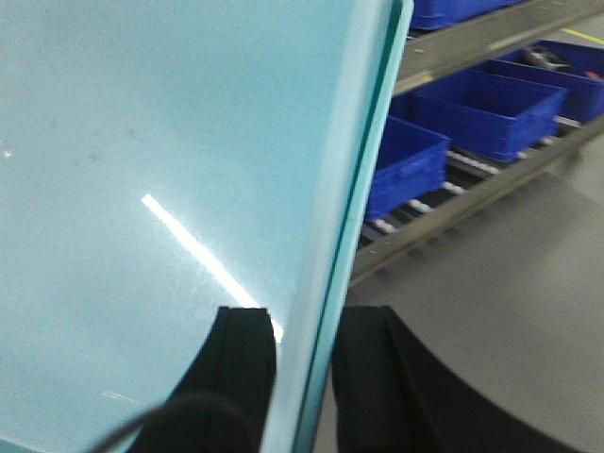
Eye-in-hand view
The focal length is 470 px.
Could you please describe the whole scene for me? A large, smooth, pale blue object with a curved edge fills the left side of the view, with dark gripper fingers at the bottom of the photo. Behind it, blue plastic bins sit on a metal rack with rollers, beside a plain grey floor.
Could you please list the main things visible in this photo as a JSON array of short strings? ["large pale blue curved panel", "dark gripper fingers", "blue plastic bins", "metal rack with rollers", "grey floor"]
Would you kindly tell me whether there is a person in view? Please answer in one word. No
Depth reading at the bin seen at (x=142, y=142) in cm? 17.8cm.
